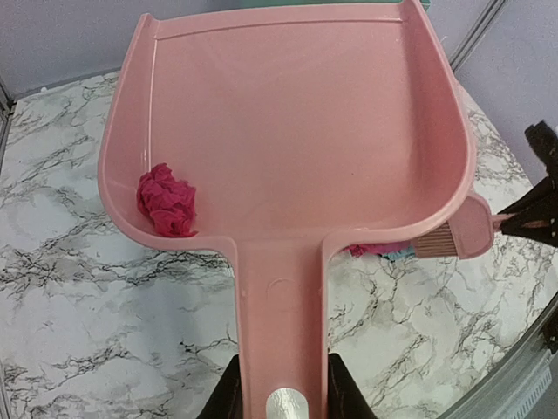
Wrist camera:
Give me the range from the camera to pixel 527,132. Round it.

0.19 m.

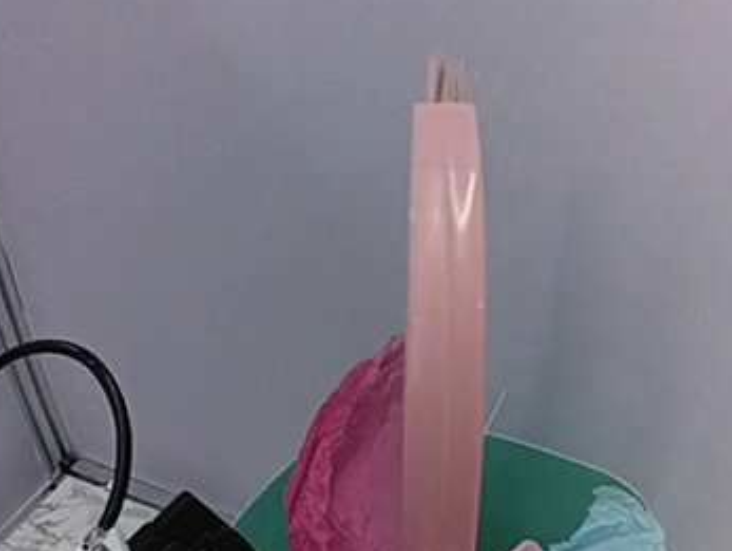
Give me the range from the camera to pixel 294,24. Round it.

0.45 m.

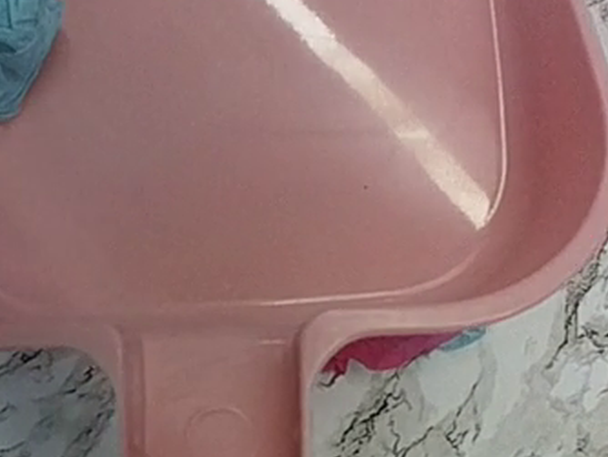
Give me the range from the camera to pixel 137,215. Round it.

0.11 m.

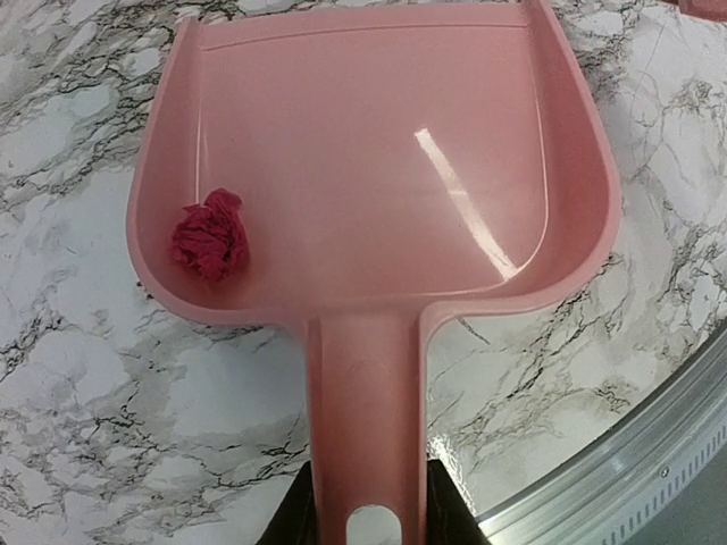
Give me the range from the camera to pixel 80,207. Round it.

0.19 m.

